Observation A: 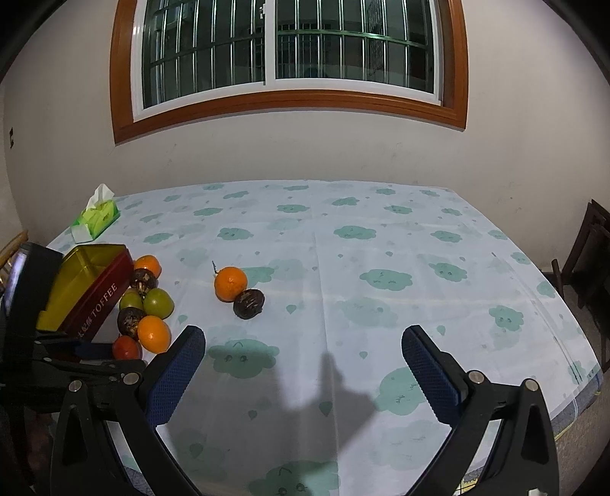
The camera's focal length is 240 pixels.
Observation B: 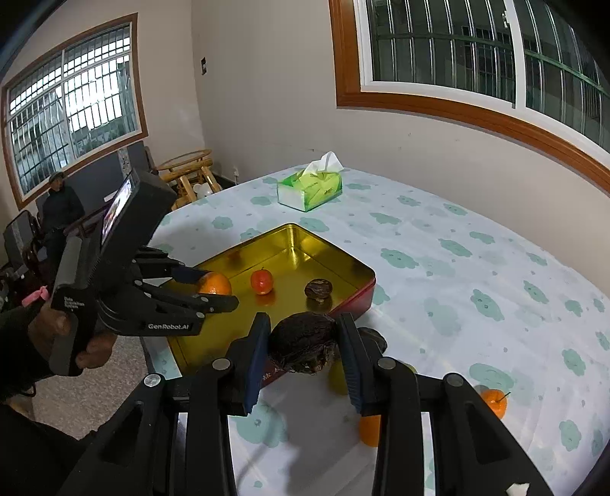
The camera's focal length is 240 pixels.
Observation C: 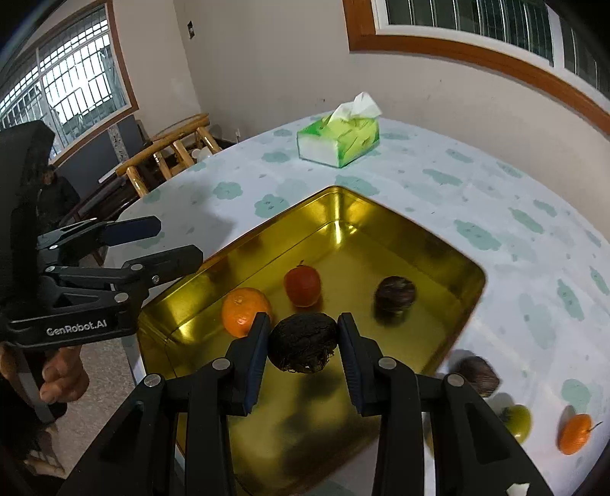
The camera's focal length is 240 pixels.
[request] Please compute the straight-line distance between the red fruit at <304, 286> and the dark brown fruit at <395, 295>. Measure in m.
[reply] approx. 0.07 m
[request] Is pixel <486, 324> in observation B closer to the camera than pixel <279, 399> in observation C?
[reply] nope
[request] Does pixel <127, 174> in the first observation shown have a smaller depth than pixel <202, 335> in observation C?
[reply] nope
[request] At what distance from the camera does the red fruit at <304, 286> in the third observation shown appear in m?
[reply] approx. 0.18 m
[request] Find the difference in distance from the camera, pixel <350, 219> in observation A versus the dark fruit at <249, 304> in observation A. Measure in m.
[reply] approx. 0.20 m
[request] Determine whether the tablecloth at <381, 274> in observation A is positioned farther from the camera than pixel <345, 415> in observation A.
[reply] yep
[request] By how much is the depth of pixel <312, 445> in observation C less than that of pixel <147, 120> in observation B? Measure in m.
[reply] 1.75 m
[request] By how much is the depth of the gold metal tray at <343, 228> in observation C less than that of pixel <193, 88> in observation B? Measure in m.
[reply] 1.75 m
